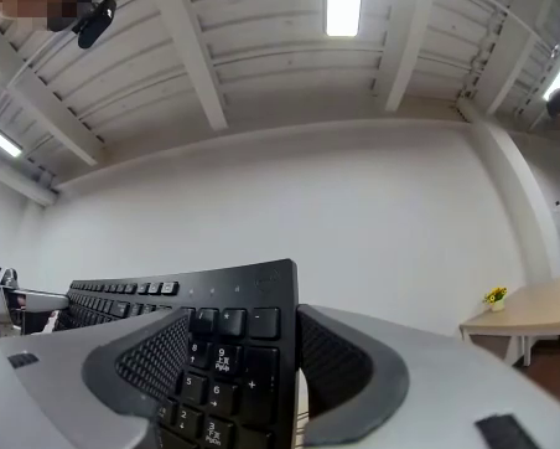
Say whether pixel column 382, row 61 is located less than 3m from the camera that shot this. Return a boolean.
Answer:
true
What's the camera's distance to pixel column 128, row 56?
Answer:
about 86.1cm
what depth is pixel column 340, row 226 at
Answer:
about 137.9cm
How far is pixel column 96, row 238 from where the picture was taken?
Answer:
about 131.8cm
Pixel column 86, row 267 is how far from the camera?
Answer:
about 122.2cm
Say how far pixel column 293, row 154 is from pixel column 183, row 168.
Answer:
about 102.3cm
